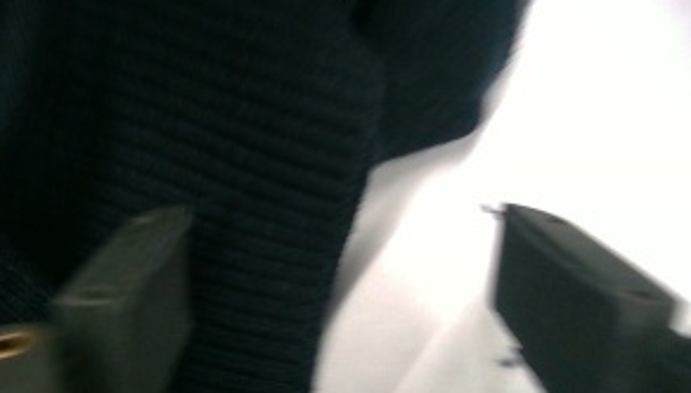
Depth estimate for the point at (455, 84), please. Measure in millimeters.
It's roughly 136 millimetres from the lens.
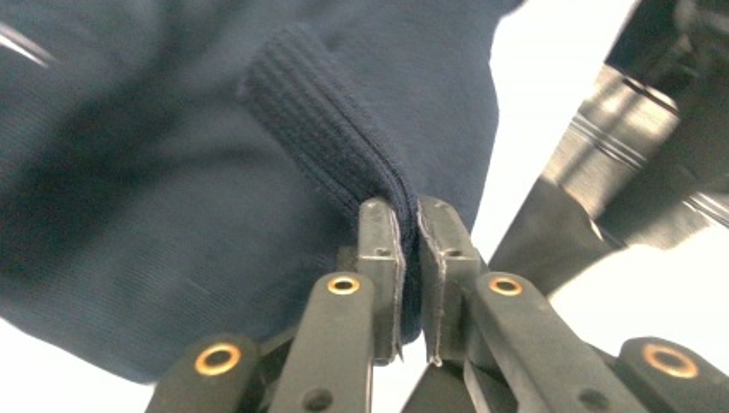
Depth estimate for the point at (480, 215), please. Measure in millimeters.
It's roughly 210 millimetres from the lens.
